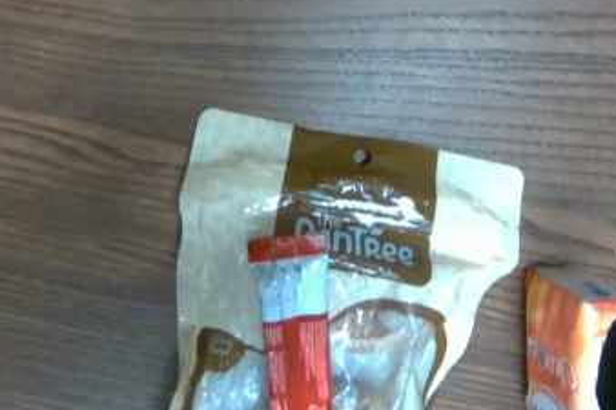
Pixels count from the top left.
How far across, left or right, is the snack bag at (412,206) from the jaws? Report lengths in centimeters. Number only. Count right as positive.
+6.0
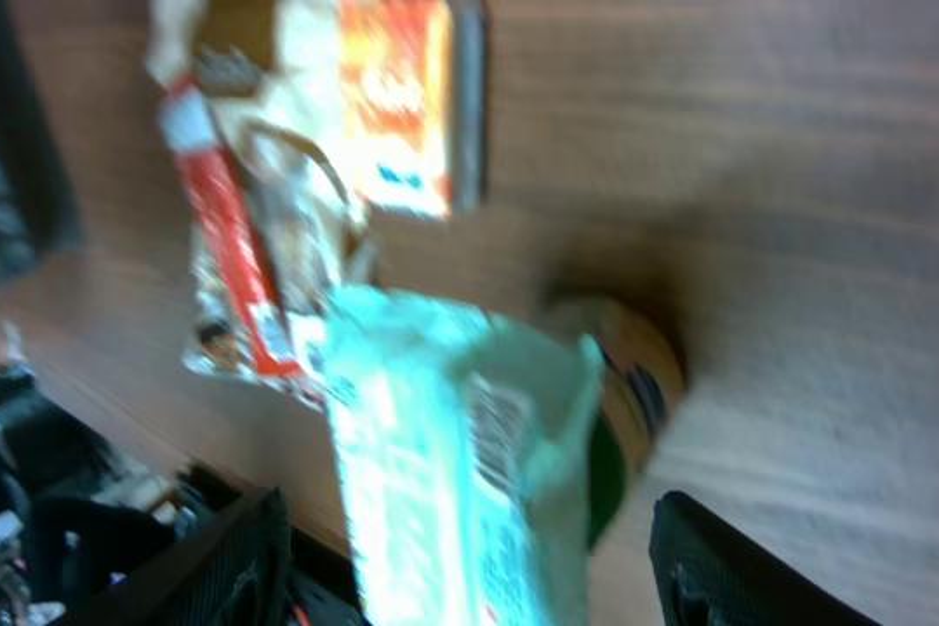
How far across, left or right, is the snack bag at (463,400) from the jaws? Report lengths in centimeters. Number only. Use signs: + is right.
-0.3
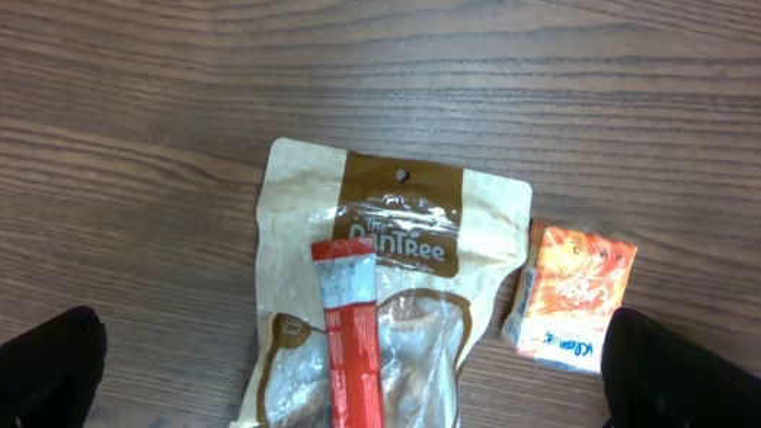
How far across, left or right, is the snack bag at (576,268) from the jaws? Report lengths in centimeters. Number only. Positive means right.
+12.6
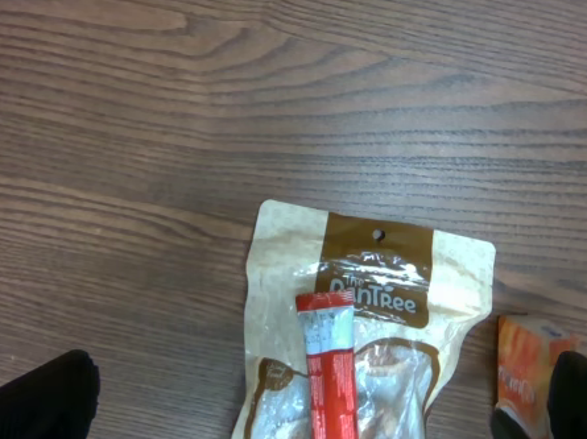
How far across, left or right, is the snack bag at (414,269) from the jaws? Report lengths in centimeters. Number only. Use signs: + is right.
+6.0
